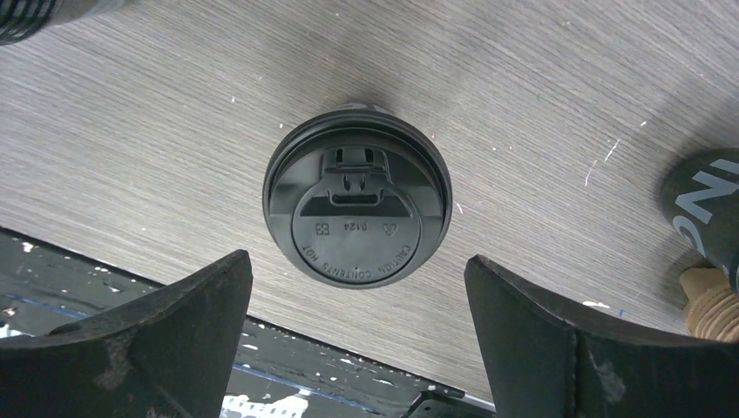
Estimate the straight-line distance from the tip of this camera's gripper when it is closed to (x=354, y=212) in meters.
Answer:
0.027

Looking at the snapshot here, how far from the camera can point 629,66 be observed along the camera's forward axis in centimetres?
24.1

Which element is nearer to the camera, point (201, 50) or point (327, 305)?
point (201, 50)

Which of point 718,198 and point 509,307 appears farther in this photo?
point 718,198

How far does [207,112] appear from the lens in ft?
0.821

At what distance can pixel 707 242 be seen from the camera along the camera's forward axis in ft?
0.769

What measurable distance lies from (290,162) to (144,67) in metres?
0.150

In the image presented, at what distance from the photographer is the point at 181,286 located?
0.104 metres

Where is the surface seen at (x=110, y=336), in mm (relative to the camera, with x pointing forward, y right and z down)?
(66, -45, 22)

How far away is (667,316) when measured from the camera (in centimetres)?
34.8

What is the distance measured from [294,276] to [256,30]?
0.187 meters

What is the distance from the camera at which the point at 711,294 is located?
0.913 ft

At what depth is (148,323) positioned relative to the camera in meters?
0.078

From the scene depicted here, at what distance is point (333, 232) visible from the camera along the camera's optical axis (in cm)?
17.5

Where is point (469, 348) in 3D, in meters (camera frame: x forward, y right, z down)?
(0.362, 0.101, 0.130)

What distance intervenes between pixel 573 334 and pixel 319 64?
0.703ft

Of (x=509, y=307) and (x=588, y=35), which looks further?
(x=588, y=35)

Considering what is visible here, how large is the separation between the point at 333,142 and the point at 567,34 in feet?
0.586

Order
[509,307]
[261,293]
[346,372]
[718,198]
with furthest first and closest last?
[346,372] → [261,293] → [718,198] → [509,307]

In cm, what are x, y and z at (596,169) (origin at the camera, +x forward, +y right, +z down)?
(27.5, 17.0, -3.3)

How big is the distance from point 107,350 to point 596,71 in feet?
0.946

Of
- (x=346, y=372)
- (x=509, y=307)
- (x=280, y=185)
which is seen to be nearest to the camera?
(x=509, y=307)

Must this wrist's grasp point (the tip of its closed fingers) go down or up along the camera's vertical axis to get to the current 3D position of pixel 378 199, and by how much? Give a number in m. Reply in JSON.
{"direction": "up", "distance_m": 0.024}

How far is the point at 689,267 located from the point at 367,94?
1.028 ft

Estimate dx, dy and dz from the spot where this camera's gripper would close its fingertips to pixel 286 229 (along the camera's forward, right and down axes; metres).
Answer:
(0.022, -0.033, -0.011)

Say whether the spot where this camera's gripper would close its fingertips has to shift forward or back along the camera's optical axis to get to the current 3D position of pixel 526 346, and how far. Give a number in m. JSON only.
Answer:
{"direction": "back", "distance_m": 0.056}

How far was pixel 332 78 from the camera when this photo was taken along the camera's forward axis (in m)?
0.242
